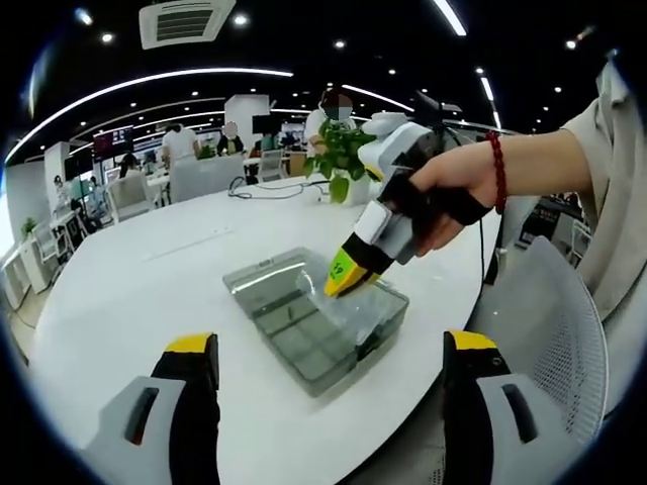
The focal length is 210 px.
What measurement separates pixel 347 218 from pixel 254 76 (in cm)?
514.6

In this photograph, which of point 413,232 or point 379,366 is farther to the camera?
point 379,366

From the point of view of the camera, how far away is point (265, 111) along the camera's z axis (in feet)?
15.52

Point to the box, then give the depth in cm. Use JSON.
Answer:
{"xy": [294, 304], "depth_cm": 26.8}

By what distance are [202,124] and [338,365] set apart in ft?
21.83

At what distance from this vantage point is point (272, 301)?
26.6 cm

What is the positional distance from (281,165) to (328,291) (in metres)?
3.33

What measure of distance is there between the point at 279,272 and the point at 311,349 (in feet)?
0.47

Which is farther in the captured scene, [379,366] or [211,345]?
[379,366]

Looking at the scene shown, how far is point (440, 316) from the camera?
0.27 meters

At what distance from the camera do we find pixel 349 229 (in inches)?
22.04

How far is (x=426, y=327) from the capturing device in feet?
0.84

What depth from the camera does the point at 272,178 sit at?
9.820 feet

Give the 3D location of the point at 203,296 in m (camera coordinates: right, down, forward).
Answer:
(-0.211, 0.092, 0.307)

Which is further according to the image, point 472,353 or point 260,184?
point 260,184

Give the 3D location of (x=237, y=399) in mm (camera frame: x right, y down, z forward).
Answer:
(-96, 165, 162)

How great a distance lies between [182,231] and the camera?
21.75 inches

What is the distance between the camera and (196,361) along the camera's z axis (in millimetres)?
67
